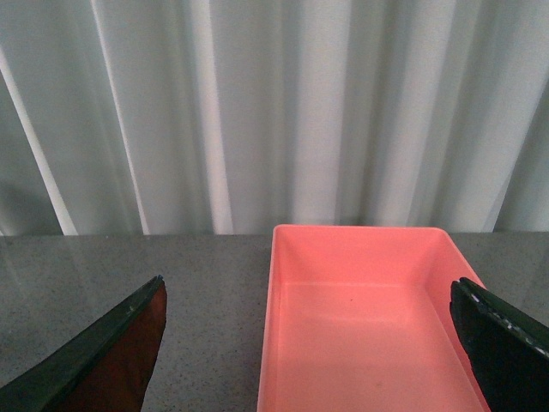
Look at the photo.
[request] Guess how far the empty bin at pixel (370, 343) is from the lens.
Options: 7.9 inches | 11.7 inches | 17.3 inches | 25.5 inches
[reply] 17.3 inches
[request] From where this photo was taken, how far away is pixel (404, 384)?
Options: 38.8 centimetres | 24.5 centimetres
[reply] 38.8 centimetres
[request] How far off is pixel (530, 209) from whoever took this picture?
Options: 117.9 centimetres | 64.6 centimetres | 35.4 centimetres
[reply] 64.6 centimetres
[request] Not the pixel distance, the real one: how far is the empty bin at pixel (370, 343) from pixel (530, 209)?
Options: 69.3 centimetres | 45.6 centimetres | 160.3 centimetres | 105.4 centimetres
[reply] 45.6 centimetres
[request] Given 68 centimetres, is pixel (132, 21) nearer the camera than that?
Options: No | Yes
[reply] Yes
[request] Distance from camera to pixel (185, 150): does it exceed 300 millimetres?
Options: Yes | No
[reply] Yes
